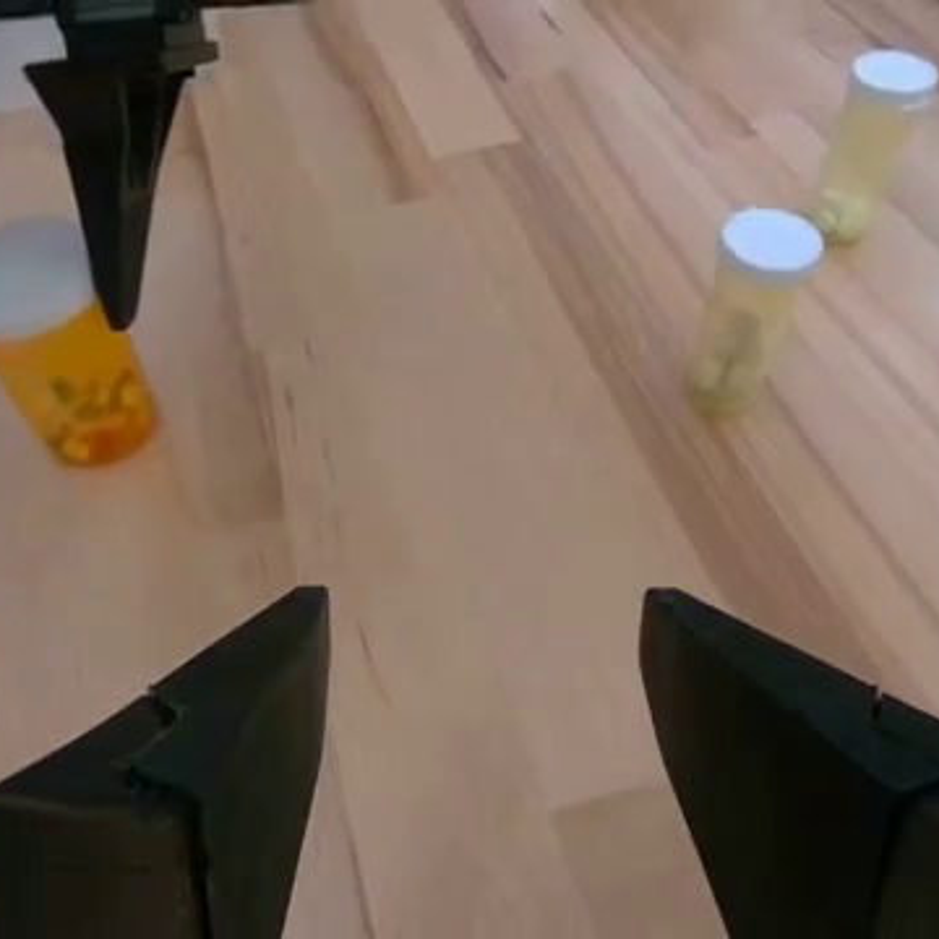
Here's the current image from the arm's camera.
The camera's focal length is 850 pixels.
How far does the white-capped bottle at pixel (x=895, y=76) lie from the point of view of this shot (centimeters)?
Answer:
27.1 cm.
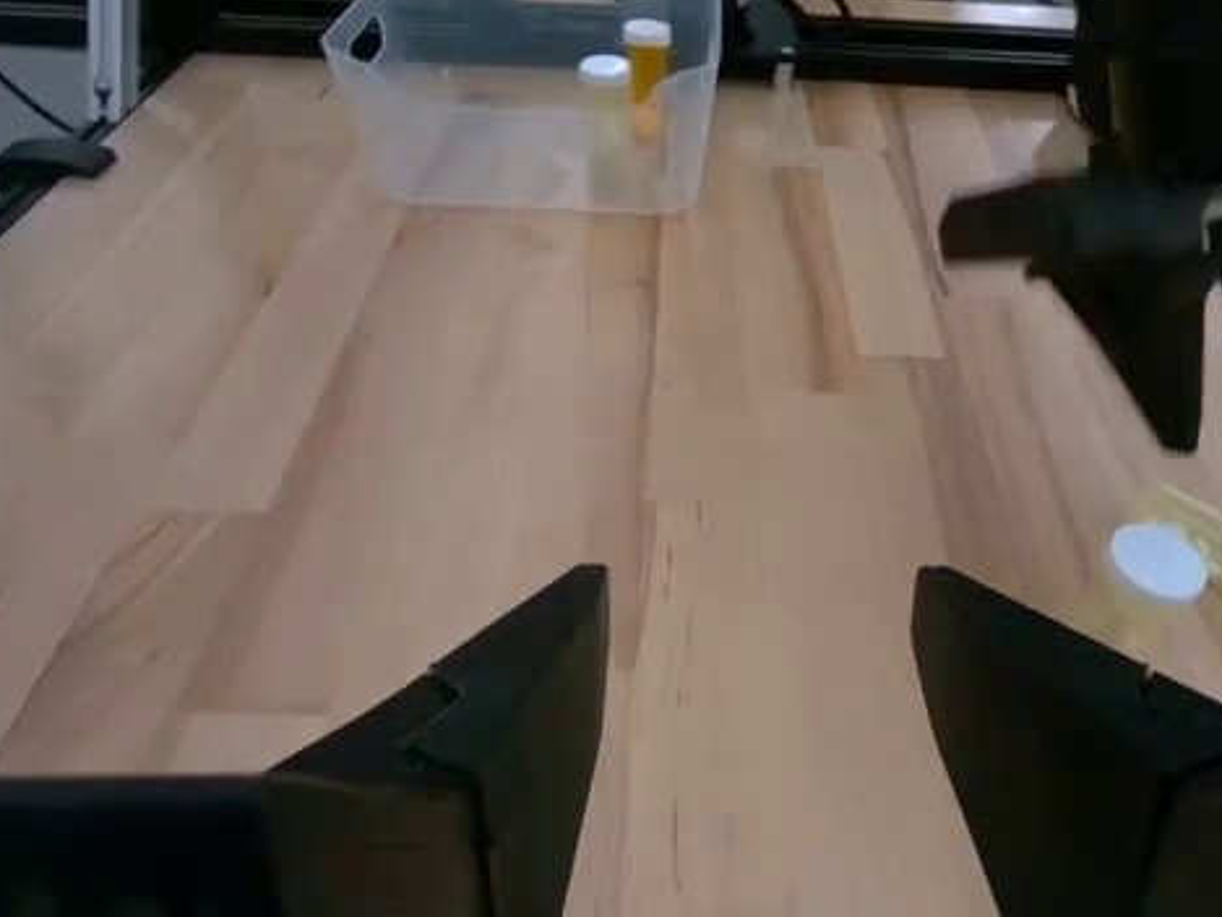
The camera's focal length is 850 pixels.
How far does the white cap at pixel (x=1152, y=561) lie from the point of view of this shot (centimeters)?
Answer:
23.4 cm.
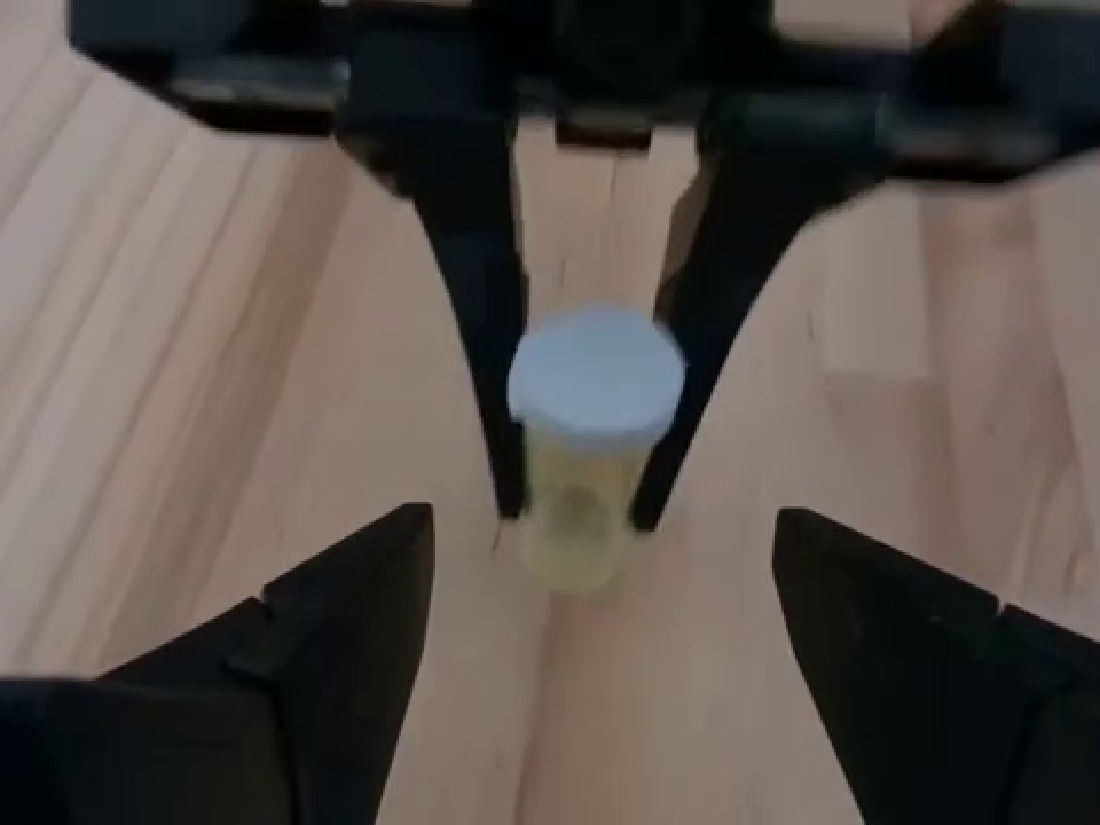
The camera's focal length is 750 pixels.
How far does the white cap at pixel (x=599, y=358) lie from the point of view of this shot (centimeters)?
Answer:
11.6 cm.
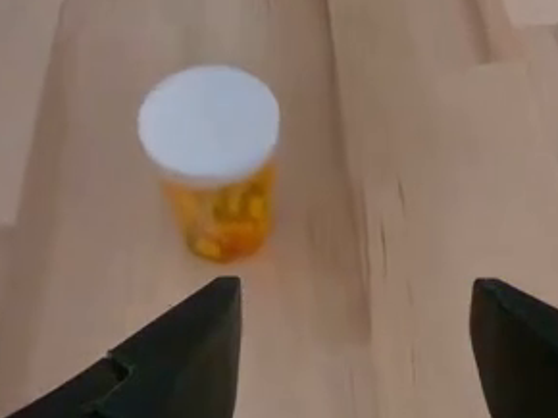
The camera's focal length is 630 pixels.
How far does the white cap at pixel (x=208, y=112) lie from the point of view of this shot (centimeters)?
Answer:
20.1 cm.
